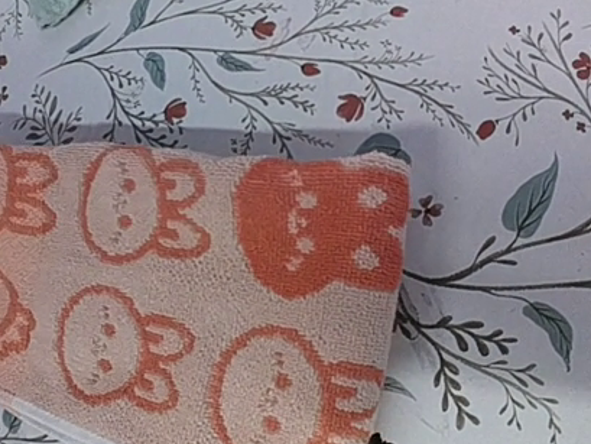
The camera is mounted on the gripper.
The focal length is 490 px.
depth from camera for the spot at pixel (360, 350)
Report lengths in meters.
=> 0.148 meters from the camera.
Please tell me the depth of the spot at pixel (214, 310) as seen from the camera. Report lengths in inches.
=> Roughly 6.6 inches from the viewpoint.
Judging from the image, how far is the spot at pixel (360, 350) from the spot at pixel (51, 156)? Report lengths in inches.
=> It comes to 6.1 inches.
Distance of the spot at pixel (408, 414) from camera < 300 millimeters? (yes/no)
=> yes
